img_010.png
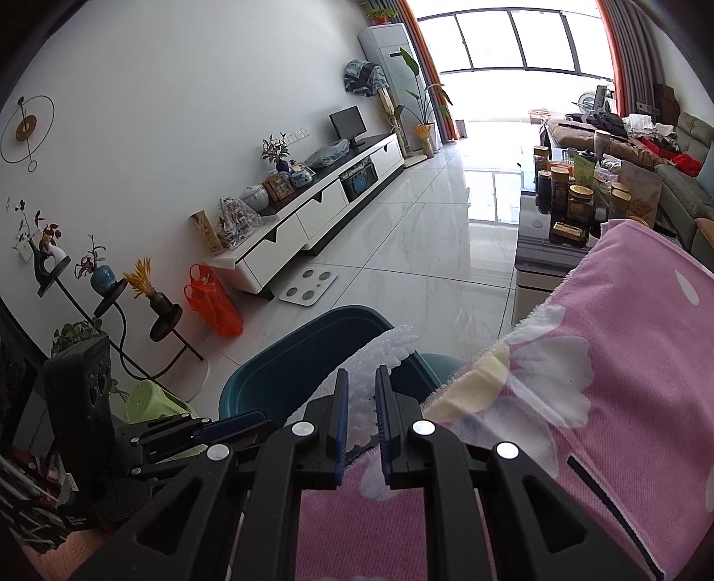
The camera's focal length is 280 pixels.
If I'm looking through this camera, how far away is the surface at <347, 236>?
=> In camera coordinates, the surface at <347, 236> has a depth of 1.828m.
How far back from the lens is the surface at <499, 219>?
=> The camera is separated from the surface at <499, 219> by 1.480m.
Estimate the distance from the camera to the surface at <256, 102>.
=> Relative to the camera, the surface at <256, 102> sits at a depth of 1.433m.
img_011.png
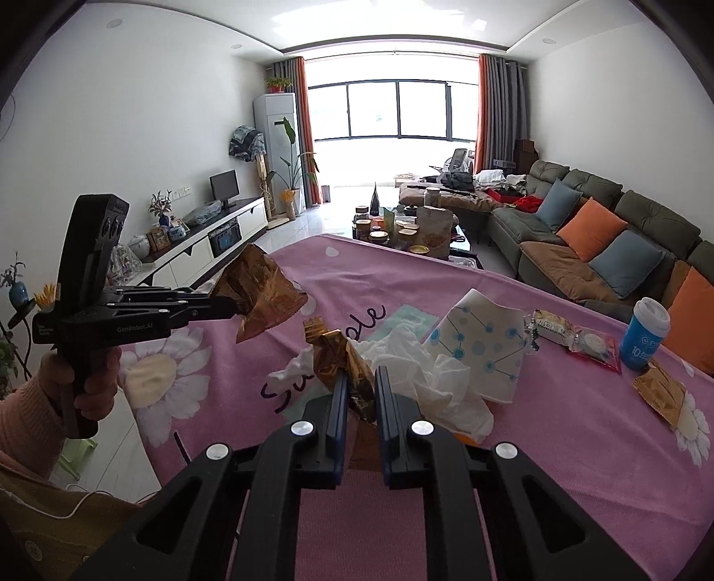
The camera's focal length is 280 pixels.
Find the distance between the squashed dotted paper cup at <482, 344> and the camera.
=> The camera's distance to the squashed dotted paper cup at <482, 344> comes out to 0.198m.
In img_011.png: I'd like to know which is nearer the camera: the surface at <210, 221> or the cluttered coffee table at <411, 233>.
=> Looking at the surface at <210, 221> and the cluttered coffee table at <411, 233>, the camera sits closer to the cluttered coffee table at <411, 233>.
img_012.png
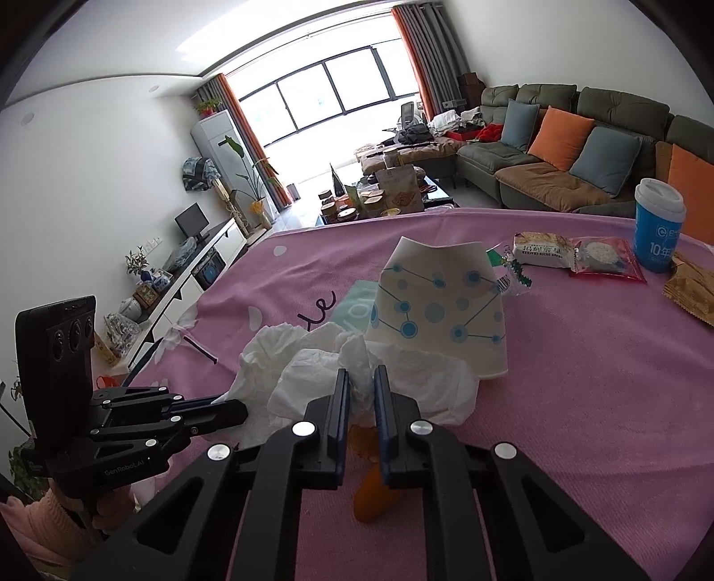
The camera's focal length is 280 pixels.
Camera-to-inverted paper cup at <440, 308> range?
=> The distance from the camera to the inverted paper cup at <440, 308> is 0.144m.
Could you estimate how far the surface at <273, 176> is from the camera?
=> From the lens, the surface at <273, 176> is about 3.195m away.
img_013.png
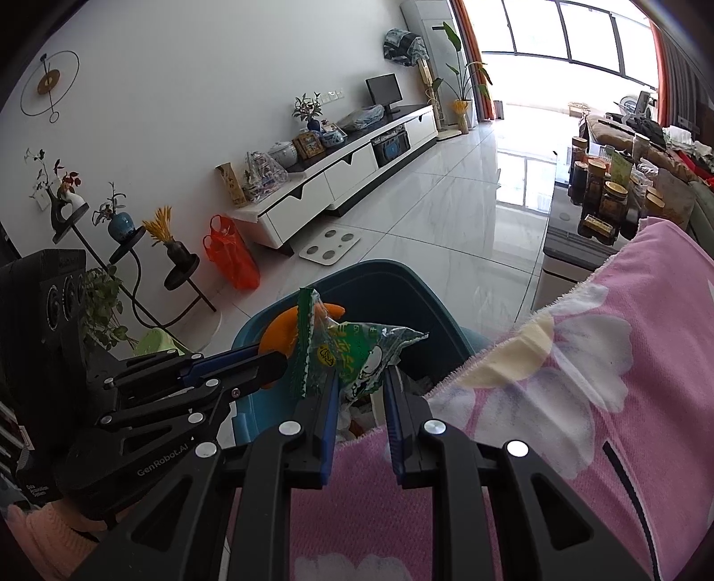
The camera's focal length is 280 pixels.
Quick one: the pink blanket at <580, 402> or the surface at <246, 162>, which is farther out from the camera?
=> For the surface at <246, 162> versus the pink blanket at <580, 402>, the deeper object is the surface at <246, 162>.
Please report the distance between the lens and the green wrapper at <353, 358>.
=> The range from the camera to the green wrapper at <353, 358> is 0.111m.
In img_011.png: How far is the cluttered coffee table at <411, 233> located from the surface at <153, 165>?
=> The straight-line distance between the cluttered coffee table at <411, 233> and the surface at <153, 165> is 2.095m.
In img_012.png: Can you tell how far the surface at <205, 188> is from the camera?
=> The surface at <205, 188> lies at roughly 2.628m from the camera.
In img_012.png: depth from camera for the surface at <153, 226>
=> The surface at <153, 226> is at a depth of 1.909m.
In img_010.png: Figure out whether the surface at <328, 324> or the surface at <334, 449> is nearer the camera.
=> Checking the surface at <334, 449> against the surface at <328, 324>, the one with less depth is the surface at <334, 449>.
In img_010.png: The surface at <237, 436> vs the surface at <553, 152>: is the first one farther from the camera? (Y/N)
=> N
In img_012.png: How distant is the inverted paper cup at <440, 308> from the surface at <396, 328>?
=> distance from the surface at <396, 328> to the inverted paper cup at <440, 308> is roughly 0.027m
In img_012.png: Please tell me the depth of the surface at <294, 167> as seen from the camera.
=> The range from the camera to the surface at <294, 167> is 4.310m.
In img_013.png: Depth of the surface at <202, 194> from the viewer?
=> The range from the camera to the surface at <202, 194> is 1.285m.
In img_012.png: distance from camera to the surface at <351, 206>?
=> In camera coordinates, the surface at <351, 206> has a depth of 1.167m.
